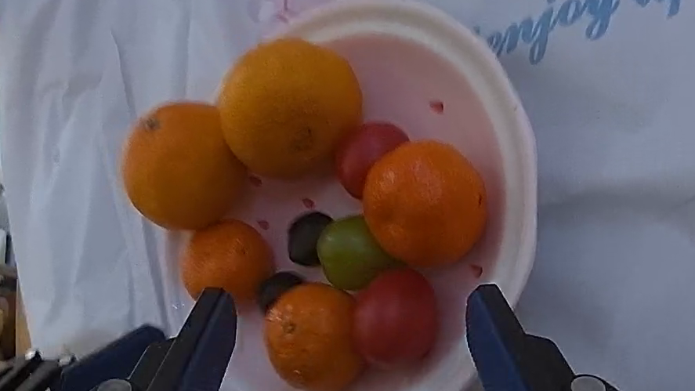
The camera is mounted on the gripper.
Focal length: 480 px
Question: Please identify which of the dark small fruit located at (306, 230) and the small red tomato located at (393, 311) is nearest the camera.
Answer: small red tomato

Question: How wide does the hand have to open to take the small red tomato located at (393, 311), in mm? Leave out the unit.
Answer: 30

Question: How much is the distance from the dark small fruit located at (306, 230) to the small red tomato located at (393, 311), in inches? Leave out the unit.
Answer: 2.5

